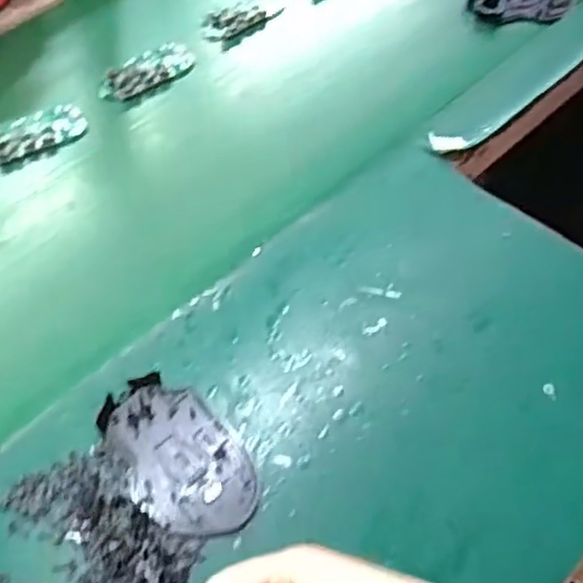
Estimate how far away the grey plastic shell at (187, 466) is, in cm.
44.1
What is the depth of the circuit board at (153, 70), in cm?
67.1
